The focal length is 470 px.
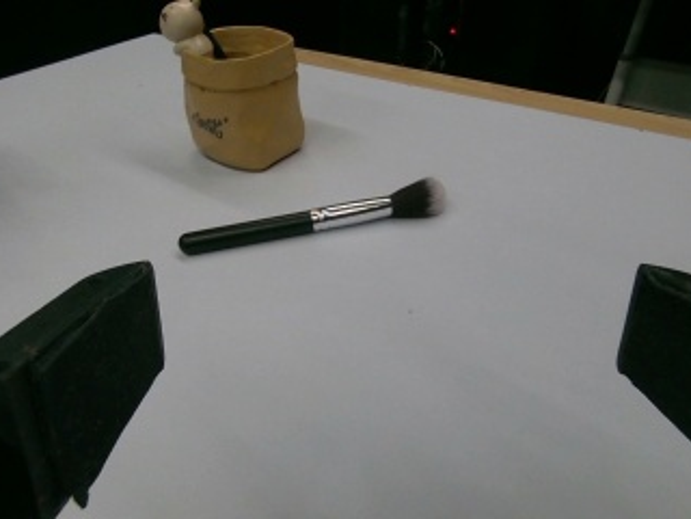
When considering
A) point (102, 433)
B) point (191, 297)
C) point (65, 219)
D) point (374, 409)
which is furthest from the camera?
point (65, 219)

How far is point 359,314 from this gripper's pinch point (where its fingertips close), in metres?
0.11

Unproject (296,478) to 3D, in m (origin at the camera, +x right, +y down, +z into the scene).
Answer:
(-0.017, 0.075, 0.160)

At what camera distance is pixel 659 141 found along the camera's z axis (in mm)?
335

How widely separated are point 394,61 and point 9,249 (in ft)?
5.13

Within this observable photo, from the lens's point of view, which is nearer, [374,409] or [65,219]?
[374,409]

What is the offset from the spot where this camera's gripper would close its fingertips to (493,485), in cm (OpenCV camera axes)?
(4.0, 6.8, 4.2)

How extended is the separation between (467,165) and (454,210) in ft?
0.19

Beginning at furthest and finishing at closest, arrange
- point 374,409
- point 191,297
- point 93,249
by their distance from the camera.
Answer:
point 93,249 > point 191,297 > point 374,409

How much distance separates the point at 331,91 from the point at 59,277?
289 mm

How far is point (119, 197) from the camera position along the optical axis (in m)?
0.31

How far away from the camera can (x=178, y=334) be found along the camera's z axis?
21.5cm

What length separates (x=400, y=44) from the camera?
161.7 cm

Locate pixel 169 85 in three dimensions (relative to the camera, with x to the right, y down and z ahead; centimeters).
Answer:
(-17.7, -17.5, 47.1)

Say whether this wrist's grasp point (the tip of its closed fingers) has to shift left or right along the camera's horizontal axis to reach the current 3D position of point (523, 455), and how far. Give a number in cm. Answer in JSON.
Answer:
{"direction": "right", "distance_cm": 5.3}

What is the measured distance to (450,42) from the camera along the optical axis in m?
1.81

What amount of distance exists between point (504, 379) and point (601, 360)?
43mm

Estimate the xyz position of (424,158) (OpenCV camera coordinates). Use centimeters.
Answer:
(5.6, -7.1, 33.1)

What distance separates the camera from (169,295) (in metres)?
0.23

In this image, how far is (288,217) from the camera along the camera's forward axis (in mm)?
262

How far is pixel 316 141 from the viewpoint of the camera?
359 mm

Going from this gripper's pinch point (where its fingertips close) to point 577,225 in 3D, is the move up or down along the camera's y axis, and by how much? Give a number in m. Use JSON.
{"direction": "up", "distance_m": 0.025}

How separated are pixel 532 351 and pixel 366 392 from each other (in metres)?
0.07

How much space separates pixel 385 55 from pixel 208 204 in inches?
58.72

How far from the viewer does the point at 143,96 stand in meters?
0.45

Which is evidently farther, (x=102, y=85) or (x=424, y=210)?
(x=102, y=85)
